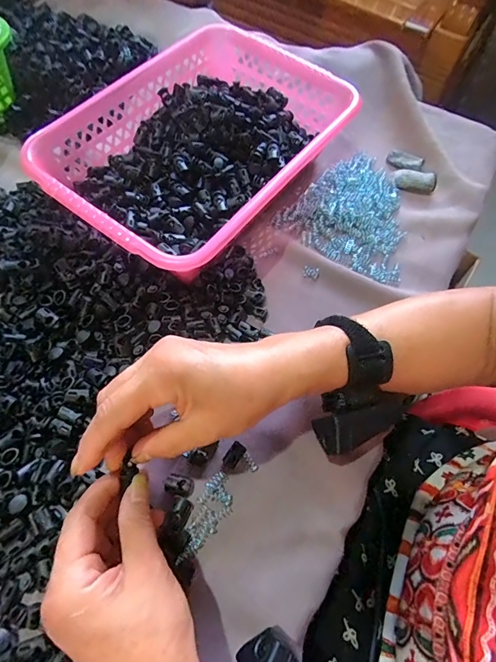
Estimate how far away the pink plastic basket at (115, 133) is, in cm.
41.4
